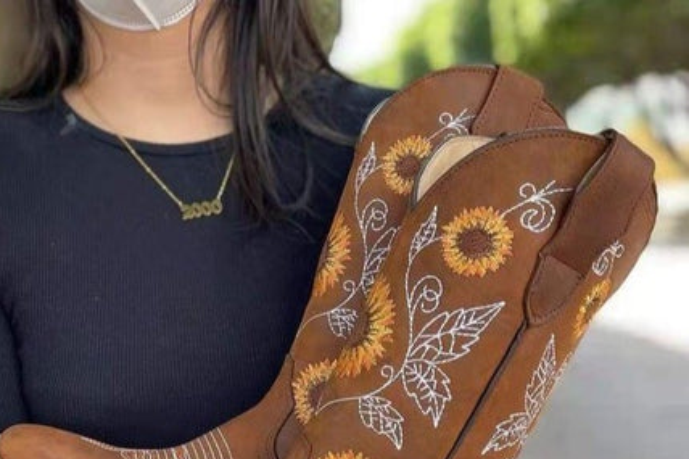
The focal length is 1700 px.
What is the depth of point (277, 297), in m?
1.161
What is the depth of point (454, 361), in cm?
93.3
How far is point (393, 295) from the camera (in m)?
0.955
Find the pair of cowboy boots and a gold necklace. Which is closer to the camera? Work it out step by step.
Pair of cowboy boots: pixel (334, 421), depth ≈ 96.3 cm
Gold necklace: pixel (184, 206), depth ≈ 116.3 cm
Comparison: 96.3 < 116.3
Closer to the camera: pair of cowboy boots
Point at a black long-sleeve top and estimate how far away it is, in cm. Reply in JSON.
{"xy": [84, 305], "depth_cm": 113.0}
